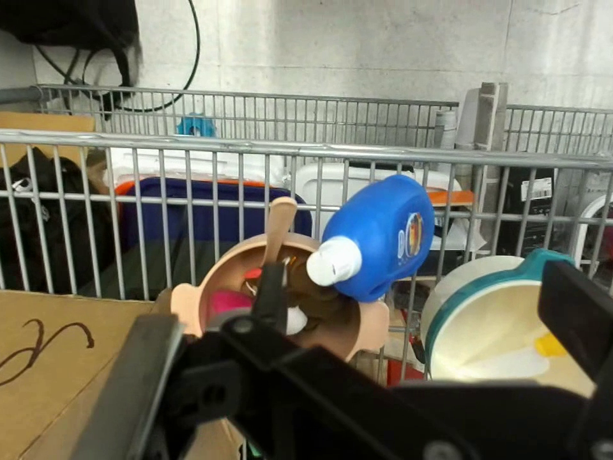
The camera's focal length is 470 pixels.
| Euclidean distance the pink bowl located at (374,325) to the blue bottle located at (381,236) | 86 mm |
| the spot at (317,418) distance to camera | 85 mm |
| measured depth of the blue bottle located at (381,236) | 272 mm |
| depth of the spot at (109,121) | 1076 mm |
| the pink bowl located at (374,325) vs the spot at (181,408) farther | the pink bowl located at (374,325) |
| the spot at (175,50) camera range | 1036 mm |
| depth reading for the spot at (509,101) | 1010 mm |
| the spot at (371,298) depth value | 304 mm |
